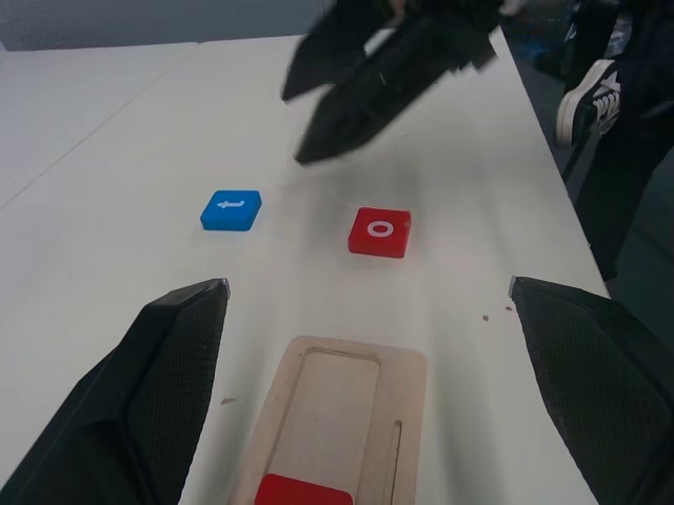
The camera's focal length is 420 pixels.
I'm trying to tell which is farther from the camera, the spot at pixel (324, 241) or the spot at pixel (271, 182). The spot at pixel (271, 182), I'd say.
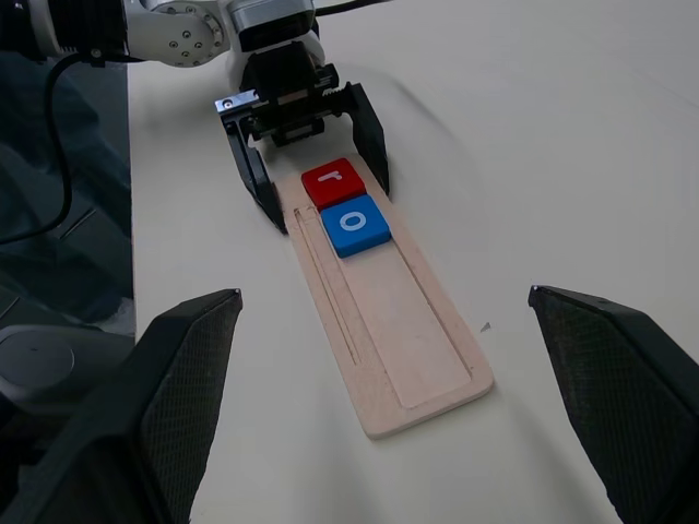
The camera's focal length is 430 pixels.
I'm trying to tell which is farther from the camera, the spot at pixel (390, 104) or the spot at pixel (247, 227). The spot at pixel (390, 104), I'd say.
